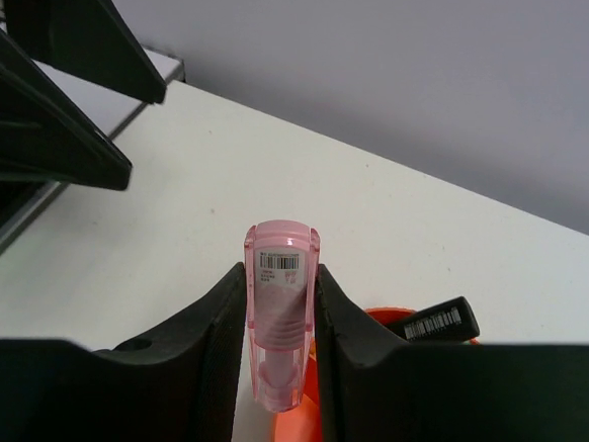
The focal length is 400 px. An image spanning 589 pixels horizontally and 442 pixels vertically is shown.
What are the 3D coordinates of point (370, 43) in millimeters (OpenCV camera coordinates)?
(79, -183, 412)

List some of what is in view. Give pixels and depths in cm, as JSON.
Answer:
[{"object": "pink eraser", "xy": [280, 329], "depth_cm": 14.4}]

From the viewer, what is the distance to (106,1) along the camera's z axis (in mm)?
188

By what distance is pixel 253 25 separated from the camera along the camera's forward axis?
443 millimetres

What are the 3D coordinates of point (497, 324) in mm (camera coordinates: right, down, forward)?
(186, 95, 357)

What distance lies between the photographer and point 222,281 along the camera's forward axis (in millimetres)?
127

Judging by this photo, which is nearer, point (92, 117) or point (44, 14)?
point (44, 14)

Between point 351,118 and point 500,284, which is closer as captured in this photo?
point 500,284

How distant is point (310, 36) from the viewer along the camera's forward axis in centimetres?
42.9

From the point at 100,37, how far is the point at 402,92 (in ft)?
1.08

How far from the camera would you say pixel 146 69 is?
0.21 meters

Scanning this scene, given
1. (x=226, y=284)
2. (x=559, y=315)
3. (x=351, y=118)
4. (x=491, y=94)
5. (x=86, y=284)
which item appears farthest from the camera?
(x=351, y=118)

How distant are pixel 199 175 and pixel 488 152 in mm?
326

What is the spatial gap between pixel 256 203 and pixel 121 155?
9.37 inches

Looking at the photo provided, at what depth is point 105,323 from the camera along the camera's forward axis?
308mm

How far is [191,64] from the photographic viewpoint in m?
0.51

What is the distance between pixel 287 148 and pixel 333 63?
10.7 centimetres

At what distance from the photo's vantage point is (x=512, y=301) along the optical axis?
37.3 centimetres
